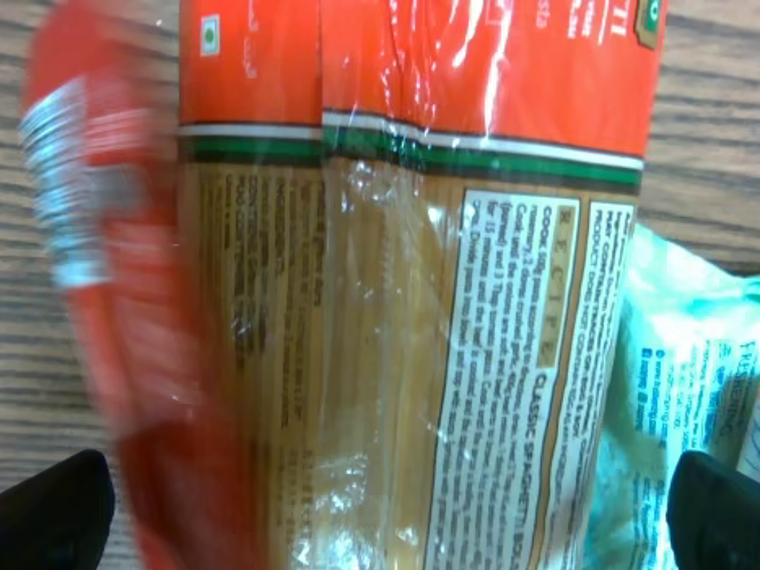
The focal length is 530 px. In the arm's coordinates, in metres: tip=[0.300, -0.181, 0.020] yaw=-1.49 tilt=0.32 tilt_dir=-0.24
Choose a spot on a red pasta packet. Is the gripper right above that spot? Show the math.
Red pasta packet: pixel (187, 482)
Where the gripper would land: (376, 482)
Offset right in the picture ≈ -0.033 m
Offset up in the picture ≈ 0.003 m
Picture right, in the arm's axes = (cos(yaw), sin(yaw)) = (cos(-1.49), sin(-1.49)) = (0.081, -0.997)
Picture up, in the arm's axes = (-sin(yaw), cos(yaw)) = (0.997, 0.081)
Move = offset right × picture right + offset up × picture up = -0.033 × (0.081, -0.997) + 0.003 × (0.997, 0.081) = (0.000, 0.033) m
New position = tip + move = (0.300, -0.181) + (0.000, 0.033) = (0.300, -0.148) m
Length of the move = √(0.000² + 0.033²) = 0.033 m
Lined up (within 0.02 m)? 0.033 ≥ 0.02, so no
